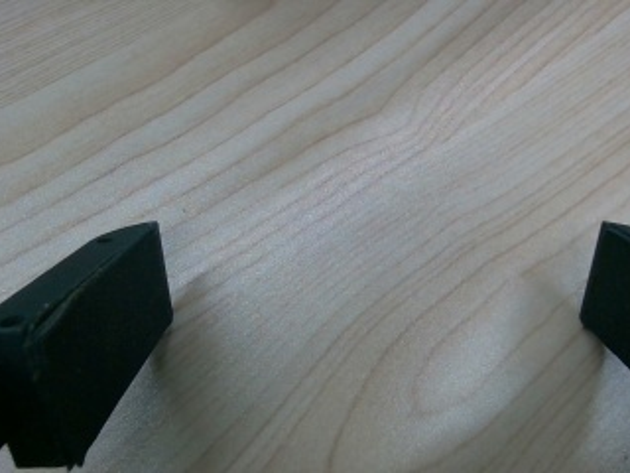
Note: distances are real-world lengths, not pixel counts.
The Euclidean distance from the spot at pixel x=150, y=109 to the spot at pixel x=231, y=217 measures 5.6cm.
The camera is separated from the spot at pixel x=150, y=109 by 16.2cm.
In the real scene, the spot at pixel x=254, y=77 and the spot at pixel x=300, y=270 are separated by 8.2cm, point to point.
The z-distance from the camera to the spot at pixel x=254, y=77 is 16.7cm.
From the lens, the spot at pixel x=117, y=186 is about 15.0cm away.
